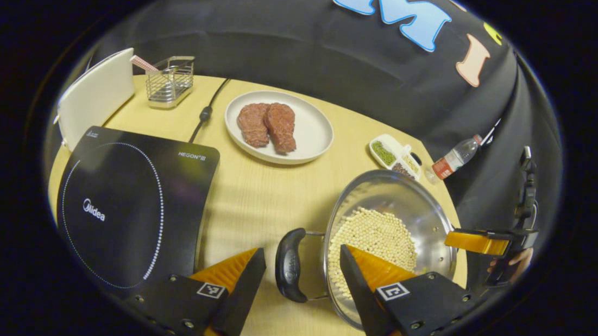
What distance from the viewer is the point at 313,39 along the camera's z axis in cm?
34.8

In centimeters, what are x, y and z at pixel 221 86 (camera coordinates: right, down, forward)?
(-19.9, -23.7, 36.9)

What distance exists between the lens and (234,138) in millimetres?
254

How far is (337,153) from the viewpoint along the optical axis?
0.36 meters

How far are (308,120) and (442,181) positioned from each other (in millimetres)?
553

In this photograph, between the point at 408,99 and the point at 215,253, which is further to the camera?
the point at 408,99

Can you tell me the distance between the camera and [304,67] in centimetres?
42.3

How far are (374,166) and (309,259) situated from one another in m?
0.28

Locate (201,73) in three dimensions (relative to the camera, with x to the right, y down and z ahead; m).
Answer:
(-0.301, -0.331, 0.394)

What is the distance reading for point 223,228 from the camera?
0.19 m

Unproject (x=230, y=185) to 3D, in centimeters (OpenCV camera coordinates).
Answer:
(-9.8, 2.8, 23.0)

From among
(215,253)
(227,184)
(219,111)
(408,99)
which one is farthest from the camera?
(408,99)

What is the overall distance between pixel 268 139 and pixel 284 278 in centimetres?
24.1

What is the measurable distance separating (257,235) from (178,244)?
0.337 feet

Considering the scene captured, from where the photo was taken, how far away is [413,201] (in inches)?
10.24

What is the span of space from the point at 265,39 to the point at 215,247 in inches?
20.82

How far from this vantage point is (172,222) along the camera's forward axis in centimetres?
12.7

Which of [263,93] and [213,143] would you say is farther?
[263,93]

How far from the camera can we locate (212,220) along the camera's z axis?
0.623ft

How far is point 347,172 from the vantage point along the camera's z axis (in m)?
0.33

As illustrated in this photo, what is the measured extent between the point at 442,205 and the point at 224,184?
0.58m

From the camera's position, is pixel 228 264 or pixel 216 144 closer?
pixel 228 264

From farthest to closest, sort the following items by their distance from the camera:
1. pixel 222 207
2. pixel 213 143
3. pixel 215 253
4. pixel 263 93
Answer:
pixel 263 93 > pixel 213 143 > pixel 222 207 > pixel 215 253
